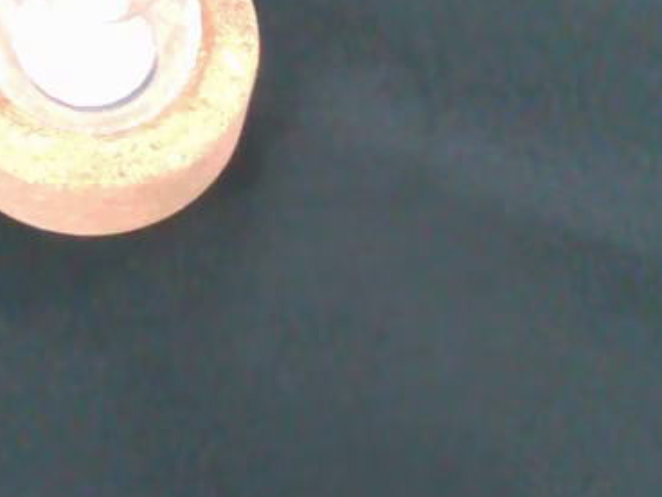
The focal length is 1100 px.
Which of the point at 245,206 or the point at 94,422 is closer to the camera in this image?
the point at 94,422

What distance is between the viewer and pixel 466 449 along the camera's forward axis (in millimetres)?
267

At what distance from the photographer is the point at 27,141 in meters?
0.24

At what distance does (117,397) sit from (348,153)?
0.09 meters

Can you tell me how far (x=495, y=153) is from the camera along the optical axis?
0.29 m

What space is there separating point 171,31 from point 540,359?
0.397ft

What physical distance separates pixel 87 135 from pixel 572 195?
5.09 inches

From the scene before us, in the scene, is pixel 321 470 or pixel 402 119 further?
pixel 402 119

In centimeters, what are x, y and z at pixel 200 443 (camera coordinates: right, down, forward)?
(-3.0, 4.6, 25.5)

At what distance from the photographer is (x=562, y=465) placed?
10.67 inches

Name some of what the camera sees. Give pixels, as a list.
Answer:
- cork ring (80, 108)

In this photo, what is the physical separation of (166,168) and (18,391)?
6.2 cm

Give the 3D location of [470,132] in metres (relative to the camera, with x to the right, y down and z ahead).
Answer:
(0.037, -0.031, 0.294)

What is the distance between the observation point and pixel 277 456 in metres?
0.26

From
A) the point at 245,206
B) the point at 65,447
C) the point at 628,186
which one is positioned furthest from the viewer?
the point at 628,186

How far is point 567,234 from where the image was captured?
29.1cm

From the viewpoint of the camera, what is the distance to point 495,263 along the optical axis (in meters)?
0.28

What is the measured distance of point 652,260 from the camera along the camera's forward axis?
0.29 m
